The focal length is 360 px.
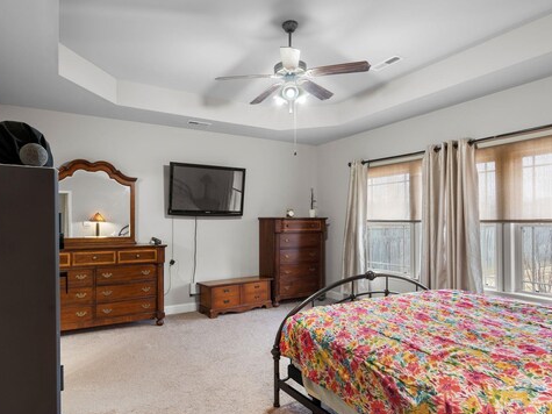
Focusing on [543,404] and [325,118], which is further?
[325,118]

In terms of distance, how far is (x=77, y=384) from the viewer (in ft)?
8.66

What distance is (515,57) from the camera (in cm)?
326

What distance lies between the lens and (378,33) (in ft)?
10.4

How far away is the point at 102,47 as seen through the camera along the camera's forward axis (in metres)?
3.16

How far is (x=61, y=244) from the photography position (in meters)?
1.55

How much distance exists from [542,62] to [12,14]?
3.97 metres

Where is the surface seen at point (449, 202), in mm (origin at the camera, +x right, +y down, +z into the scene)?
(1840, -35, 4085)

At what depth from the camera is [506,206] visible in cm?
384

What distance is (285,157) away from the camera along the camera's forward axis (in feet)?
19.4

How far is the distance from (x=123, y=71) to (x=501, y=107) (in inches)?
152

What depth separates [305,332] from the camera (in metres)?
2.19

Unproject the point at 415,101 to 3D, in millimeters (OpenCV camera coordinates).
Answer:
(1485, -1128, 4113)

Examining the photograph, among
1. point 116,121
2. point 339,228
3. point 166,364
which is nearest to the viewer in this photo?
point 166,364

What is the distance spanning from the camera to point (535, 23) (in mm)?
3120

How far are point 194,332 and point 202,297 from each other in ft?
2.73

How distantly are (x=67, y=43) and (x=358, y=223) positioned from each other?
4.03 meters

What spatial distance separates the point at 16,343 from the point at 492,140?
428 centimetres

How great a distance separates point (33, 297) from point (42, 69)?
8.33ft

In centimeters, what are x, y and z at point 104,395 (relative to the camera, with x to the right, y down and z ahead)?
(-126, 138, 249)

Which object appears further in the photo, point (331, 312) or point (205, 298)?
point (205, 298)

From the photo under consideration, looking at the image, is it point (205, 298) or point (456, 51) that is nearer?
point (456, 51)

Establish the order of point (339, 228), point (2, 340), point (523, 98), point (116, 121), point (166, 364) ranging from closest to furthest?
point (2, 340) → point (166, 364) → point (523, 98) → point (116, 121) → point (339, 228)
